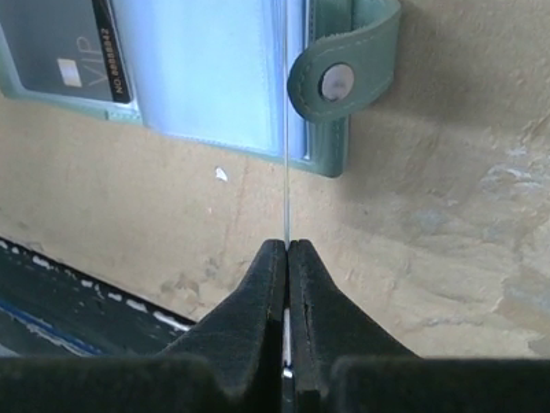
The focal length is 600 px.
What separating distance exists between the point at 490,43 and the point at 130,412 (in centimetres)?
14.5

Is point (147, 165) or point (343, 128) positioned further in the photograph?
point (147, 165)

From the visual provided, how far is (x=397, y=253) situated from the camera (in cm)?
20.8

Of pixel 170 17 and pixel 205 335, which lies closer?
pixel 205 335

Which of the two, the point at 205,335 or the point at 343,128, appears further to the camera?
the point at 343,128

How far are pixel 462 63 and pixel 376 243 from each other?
2.94 inches

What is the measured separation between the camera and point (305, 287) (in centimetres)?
10.8

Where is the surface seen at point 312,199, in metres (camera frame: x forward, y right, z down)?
(0.215, 0.013, -0.003)

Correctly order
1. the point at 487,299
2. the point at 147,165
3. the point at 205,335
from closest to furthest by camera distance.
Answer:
the point at 205,335 < the point at 487,299 < the point at 147,165

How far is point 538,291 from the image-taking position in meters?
0.186

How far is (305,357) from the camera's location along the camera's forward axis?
7.9cm

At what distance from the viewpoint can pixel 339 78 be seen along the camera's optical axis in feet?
0.433

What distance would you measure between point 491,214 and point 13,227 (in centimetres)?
27.4

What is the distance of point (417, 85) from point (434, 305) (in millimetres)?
84

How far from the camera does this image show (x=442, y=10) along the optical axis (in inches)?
6.03

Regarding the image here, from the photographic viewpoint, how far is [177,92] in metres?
0.203

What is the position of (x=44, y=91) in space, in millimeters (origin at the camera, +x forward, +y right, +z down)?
(237, -91, -46)

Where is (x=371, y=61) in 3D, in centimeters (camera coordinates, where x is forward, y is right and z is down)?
(13.9, 2.3, -3.4)

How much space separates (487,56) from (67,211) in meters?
0.226

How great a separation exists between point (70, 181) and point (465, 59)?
0.202m

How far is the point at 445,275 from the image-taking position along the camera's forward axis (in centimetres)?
20.2

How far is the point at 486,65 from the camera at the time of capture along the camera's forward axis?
0.509 ft

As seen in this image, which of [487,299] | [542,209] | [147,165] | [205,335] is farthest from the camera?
[147,165]
